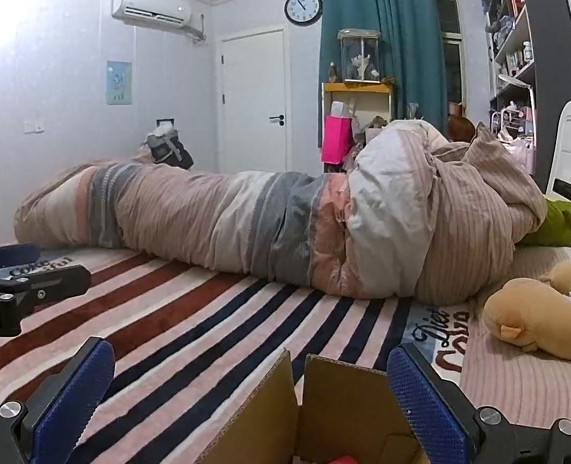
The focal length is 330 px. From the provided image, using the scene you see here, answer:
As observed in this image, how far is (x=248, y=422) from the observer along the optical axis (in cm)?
20.9

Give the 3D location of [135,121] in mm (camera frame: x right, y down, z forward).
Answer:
(-1328, -1031, 2627)

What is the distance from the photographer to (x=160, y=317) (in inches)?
24.17

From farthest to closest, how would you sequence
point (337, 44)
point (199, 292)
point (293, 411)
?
point (337, 44), point (199, 292), point (293, 411)

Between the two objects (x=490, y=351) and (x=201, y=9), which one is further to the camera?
(x=201, y=9)

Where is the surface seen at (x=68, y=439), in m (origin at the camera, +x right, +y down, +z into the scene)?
(-0.065, 0.064, 0.068)

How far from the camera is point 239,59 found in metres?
3.260

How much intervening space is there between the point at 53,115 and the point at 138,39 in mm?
1123

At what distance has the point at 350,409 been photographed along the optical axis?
26.2 cm

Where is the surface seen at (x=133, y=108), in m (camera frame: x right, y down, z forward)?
(-1.338, -1.136, 2.570)

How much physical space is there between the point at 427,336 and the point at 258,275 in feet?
1.374

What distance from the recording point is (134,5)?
2.167m

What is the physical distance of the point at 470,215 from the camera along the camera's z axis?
0.559 metres

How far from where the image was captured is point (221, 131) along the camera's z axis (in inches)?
142.26

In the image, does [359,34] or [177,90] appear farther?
[177,90]

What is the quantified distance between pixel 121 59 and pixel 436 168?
2.816 metres

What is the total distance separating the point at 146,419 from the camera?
36.1cm

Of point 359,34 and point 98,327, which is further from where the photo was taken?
point 359,34

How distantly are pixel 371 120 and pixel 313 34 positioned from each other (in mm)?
1085

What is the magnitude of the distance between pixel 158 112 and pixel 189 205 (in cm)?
252.7

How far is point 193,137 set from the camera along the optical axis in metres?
3.306

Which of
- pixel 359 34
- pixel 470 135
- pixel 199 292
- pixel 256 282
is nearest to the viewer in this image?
pixel 199 292

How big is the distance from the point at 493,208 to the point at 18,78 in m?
2.714
